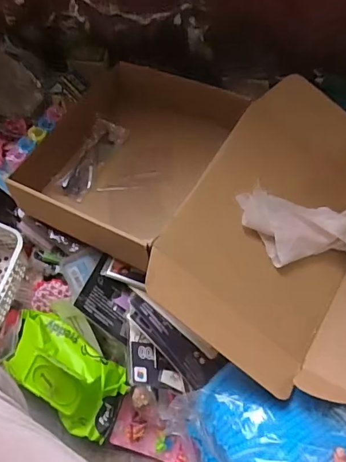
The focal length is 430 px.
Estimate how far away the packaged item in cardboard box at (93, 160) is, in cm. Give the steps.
Endpoints: (115, 124), (64, 196)
Real span ~ 15.3 cm
Span in pixels = sqrt((115 - 64)**2 + (196 - 124)**2) = 88 px
Distance = focal length * real span / span in pixels = 430 * 15.3 / 88 = 74.8 cm
